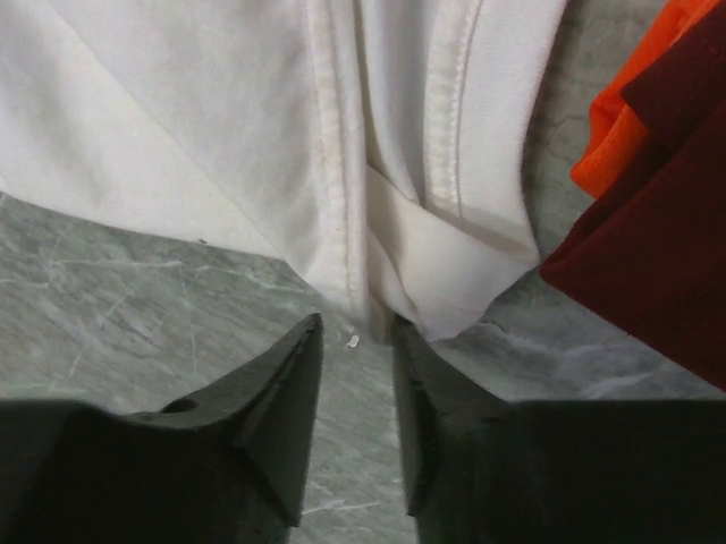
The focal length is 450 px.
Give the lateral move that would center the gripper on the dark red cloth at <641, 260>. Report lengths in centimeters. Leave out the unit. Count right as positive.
+5.5

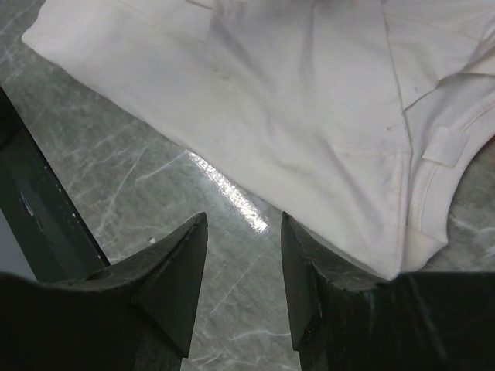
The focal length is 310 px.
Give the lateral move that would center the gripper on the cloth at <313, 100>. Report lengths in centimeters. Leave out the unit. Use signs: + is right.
+6.3

